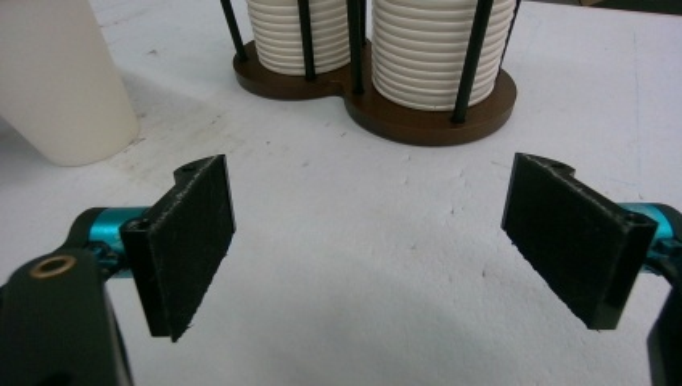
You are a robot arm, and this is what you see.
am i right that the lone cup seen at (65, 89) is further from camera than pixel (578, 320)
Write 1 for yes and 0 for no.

1

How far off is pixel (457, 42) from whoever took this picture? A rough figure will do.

roughly 17 cm

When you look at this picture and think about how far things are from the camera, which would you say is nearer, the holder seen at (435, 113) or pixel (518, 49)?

the holder seen at (435, 113)

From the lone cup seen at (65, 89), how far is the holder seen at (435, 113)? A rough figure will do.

roughly 19 cm

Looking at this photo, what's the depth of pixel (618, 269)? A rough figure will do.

roughly 7 cm

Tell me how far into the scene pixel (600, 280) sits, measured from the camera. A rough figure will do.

roughly 7 cm

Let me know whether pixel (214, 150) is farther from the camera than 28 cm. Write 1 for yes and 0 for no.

0

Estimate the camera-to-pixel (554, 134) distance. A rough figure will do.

roughly 19 cm

